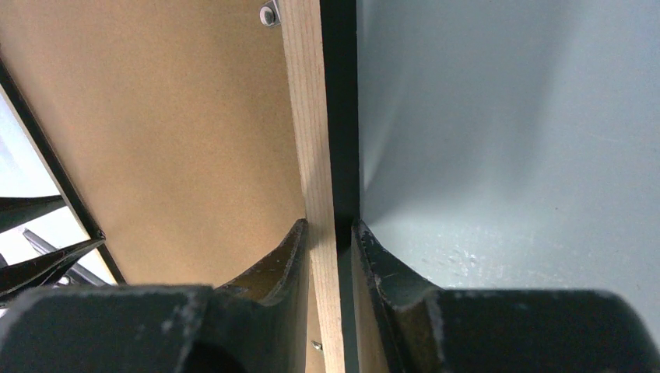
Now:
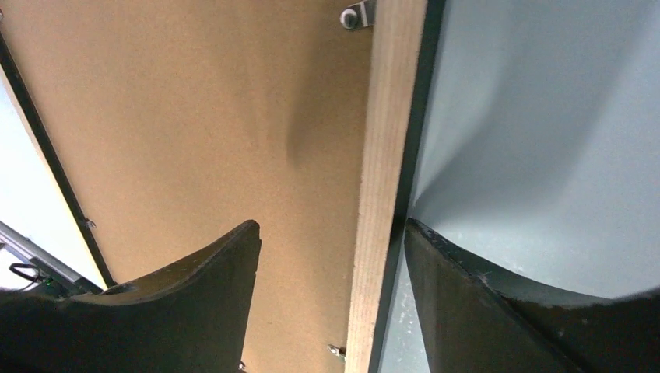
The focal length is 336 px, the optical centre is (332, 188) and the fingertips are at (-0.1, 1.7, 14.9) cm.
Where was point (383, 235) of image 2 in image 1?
[329, 228]
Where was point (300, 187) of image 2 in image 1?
[258, 186]
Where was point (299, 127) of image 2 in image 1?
[246, 127]
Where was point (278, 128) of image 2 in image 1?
[229, 130]
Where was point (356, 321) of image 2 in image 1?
[325, 316]
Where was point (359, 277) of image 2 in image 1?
[318, 272]
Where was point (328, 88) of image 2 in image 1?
[262, 87]
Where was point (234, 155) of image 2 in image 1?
[199, 158]
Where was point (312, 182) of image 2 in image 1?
[267, 180]
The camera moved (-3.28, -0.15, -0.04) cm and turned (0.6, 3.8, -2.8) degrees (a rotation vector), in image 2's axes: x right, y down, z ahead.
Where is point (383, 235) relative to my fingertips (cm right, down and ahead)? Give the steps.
Match in image 1: (329, 228)
Lens distortion: small
Corrected for the turn = (329, 228) rotated by (-0.6, -3.8, 2.8) degrees = (305, 231)
Disparity in x = 305 − 383 = -78 px
Pixels from centre = 305 − 332 = -27 px
Depth = (focal length × move right − pixels from centre × move ahead) ÷ disparity = (336 × (-3.28) − (-27) × (-0.04)) ÷ (-78) = (-1102.08 − 1.08) ÷ (-78) = -1103.16 ÷ (-78) = 14.1 cm
Right of the camera = (x − centre x) × depth ÷ focal length = (383 − 332) × 14.1 ÷ 336 = 2.1 cm
Down from the camera = (y − centre y) × depth ÷ focal length = (235 − 188) × 14.1 ÷ 336 = 2.0 cm
From the fingertips = (right, down, depth) − fingertips = (2.1, 2.0, 14.1) − (-0.1, 1.7, 14.9) = (2.2, 0.3, -0.8) cm
Is that point where the fingertips would close? maybe
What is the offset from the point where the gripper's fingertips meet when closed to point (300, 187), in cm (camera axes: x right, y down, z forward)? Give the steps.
Match in image 1: (258, 186)
Lens distortion: small
Corrected for the turn = (258, 186) rotated by (-0.6, -3.8, 2.8) degrees = (234, 185)
Disparity in x = 234 − 300 = -66 px
Pixels from centre = 234 − 332 = -98 px
Depth = (focal length × move right − pixels from centre × move ahead) ÷ disparity = (336 × (-3.28) − (-98) × (-0.04)) ÷ (-66) = (-1102.08 − 3.92) ÷ (-66) = -1106 ÷ (-66) = 16.8 cm
Right of the camera = (x − centre x) × depth ÷ focal length = (300 − 332) × 16.8 ÷ 336 = -1.6 cm
Down from the camera = (y − centre y) × depth ÷ focal length = (187 − 188) × 16.8 ÷ 336 = -0.1 cm
From the fingertips = (right, down, depth) − fingertips = (-1.6, -0.1, 16.8) − (-0.1, 1.7, 14.9) = (-1.5, -1.8, 1.9) cm
Is that point where the fingertips would close? no
